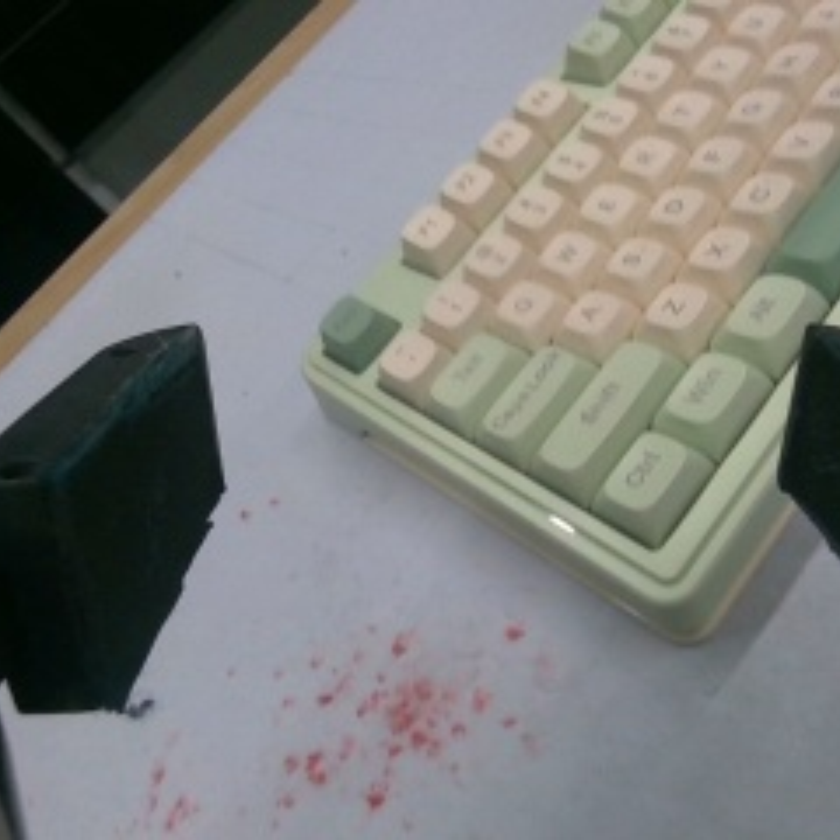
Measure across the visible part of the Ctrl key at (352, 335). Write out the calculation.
True size ≈ 1.7 cm
Opposite edges: (337, 359), (370, 309)
Apparent size = √((370 - 337)² + (359 - 309)²) = 60 px
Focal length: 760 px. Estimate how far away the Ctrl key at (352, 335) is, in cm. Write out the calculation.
Depth = focal length · true size / apparent size = 760 · 1.7 / 60 = 21.5 cm
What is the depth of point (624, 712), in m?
0.164
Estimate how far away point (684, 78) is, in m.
0.225
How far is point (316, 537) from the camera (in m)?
0.232
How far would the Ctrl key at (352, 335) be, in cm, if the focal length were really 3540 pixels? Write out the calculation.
Depth = focal length · true size / apparent size = 3540 · 1.7 / 60 = 100.3 cm
